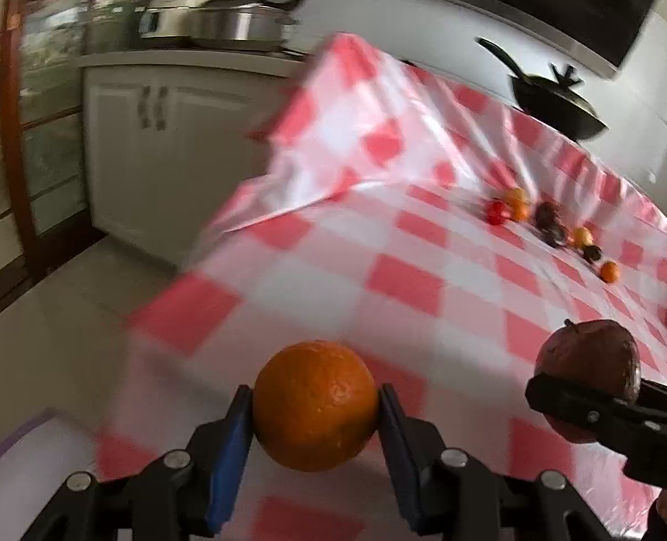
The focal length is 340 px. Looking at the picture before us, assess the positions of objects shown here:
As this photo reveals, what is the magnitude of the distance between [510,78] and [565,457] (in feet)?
2.980

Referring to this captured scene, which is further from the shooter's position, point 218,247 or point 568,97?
point 568,97

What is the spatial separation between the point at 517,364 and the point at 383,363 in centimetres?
10.7

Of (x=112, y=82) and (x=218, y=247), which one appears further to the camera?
(x=112, y=82)

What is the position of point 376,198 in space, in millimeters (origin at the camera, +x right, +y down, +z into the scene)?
(48, -79, 371)

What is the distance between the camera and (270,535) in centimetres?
13.3

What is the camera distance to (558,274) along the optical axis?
378 mm

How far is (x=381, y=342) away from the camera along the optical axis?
0.193m

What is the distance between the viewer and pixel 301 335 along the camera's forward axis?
7.13 inches

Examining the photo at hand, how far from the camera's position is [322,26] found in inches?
39.97

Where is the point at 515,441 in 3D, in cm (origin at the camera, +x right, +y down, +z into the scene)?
(10.4, 9.2, 15.5)

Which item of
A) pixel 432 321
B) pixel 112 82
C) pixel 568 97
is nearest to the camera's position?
pixel 432 321

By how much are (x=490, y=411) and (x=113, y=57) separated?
1163 mm

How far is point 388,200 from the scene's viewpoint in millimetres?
377

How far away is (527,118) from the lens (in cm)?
50.1

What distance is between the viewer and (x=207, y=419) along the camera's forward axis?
0.466 feet

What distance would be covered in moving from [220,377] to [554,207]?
1.911 ft

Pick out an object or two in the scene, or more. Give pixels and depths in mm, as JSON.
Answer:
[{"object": "orange", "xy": [316, 406], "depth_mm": 93}]
